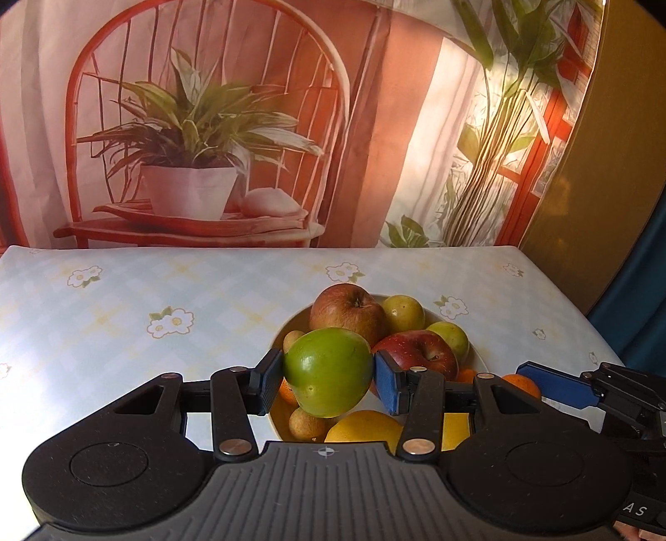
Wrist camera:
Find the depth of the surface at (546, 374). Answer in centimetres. Roughly 14.8 centimetres.
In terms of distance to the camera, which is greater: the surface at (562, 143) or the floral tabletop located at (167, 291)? The surface at (562, 143) is further.
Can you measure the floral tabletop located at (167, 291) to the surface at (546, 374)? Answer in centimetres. Around 32.8 centimetres.
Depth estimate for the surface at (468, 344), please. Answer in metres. 0.251 metres or so.
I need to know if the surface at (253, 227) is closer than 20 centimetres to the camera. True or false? False.
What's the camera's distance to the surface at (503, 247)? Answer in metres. About 0.520 metres from the camera.
